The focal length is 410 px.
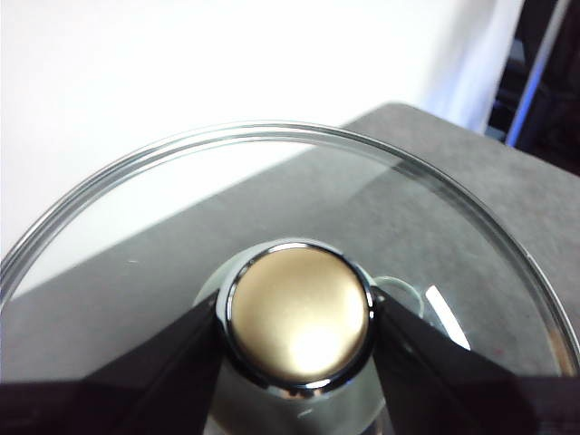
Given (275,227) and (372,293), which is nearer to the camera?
(372,293)

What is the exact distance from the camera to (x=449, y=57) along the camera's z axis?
47.31 inches

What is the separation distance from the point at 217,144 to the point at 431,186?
108 mm

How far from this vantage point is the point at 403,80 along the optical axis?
1.087m

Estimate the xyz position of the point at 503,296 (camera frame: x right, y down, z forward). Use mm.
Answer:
(301, 115, 602)

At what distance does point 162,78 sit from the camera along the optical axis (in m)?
0.613

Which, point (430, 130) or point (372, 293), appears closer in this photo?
point (372, 293)

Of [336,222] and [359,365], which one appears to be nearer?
[359,365]

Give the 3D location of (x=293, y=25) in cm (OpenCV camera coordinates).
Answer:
(-0.6, -34.0, 73.1)

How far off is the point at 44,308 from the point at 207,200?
0.316m

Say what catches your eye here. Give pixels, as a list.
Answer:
- glass lid (137, 218)

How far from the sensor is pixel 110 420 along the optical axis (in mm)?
63

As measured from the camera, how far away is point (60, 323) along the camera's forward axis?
1.933 feet

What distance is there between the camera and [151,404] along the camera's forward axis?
0.077 metres

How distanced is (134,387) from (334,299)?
50mm

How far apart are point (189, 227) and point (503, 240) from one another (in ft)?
2.039

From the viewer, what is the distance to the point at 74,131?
564 mm

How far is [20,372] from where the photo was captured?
21.05 inches
